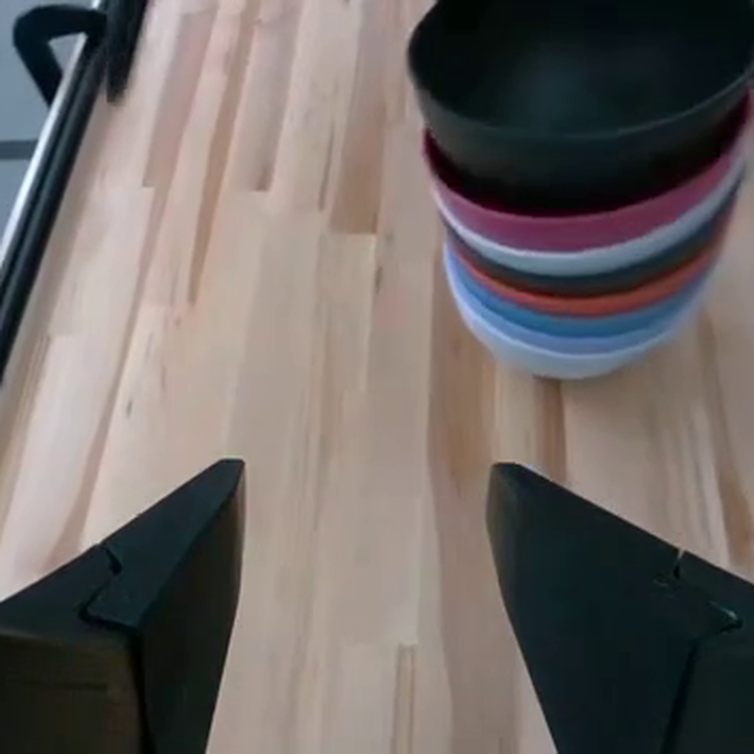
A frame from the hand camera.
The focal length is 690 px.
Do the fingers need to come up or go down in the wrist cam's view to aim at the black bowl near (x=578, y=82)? up
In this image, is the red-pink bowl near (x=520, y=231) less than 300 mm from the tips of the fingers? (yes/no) Yes.
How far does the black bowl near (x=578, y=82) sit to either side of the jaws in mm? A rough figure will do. right: 122
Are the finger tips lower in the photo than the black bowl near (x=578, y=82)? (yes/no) Yes.
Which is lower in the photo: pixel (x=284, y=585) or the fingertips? Pixel (x=284, y=585).
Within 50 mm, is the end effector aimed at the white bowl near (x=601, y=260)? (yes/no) No.
